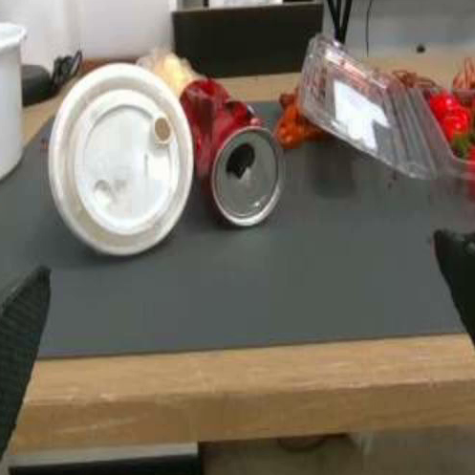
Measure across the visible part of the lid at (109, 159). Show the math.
Actual span ~ 8.7 cm
Edges: (49, 159), (192, 159)
Apparent span = 192 - 49 = 143 px
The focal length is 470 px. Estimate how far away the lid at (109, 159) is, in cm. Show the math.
Depth = focal length * actual span / apparent span = 470 * 8.7 / 143 = 28.6 cm
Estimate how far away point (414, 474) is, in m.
1.118
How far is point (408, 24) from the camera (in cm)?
274.0
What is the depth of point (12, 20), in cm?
78.0
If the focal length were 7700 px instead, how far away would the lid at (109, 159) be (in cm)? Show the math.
Depth = focal length * actual span / apparent span = 7700 * 8.7 / 143 = 468.5 cm
